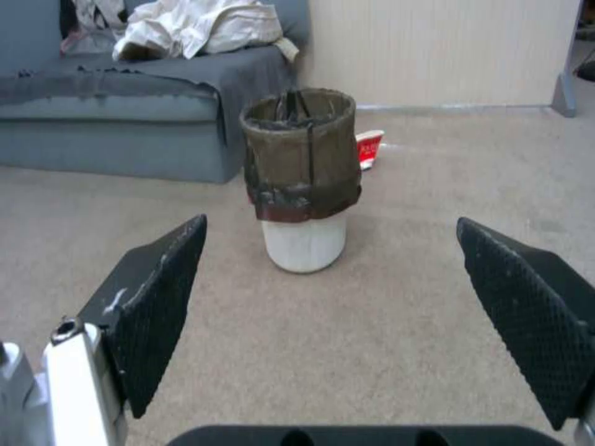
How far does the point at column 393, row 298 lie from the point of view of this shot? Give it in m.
0.587
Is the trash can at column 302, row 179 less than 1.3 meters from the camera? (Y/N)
Y
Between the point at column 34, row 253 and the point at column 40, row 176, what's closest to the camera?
point at column 34, row 253
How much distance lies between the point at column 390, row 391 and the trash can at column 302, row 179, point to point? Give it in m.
0.300
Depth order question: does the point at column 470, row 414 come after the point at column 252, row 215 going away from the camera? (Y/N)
N
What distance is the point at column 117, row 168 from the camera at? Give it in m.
1.154
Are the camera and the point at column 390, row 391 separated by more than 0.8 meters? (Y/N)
N
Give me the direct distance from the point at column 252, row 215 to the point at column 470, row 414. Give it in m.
0.615
